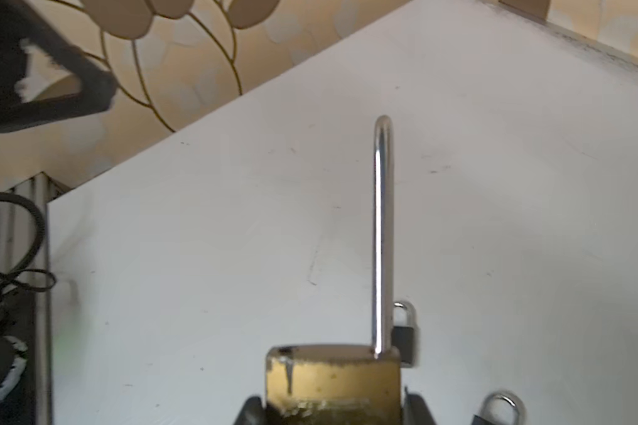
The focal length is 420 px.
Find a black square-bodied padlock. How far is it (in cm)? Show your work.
Pixel: (402, 332)
Edges: (404, 300), (404, 366)
Apparent span = 366 - 300 = 66 px
Real span ≈ 5.2 cm
Depth = focal length · real span / apparent span = 420 · 5.2 / 66 = 33.1 cm
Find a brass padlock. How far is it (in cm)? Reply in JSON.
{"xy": [331, 384], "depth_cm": 8.6}
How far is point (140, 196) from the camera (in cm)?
55.5
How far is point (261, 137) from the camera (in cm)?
57.7
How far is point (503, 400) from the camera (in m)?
0.31
